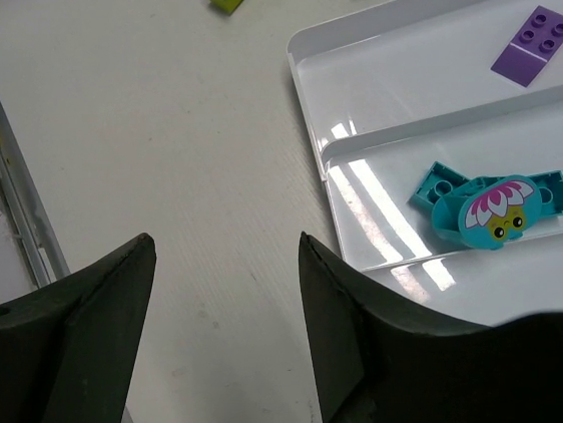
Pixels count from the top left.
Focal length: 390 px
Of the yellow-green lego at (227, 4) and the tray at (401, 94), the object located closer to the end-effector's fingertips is the tray.
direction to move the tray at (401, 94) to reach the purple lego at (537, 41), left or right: right
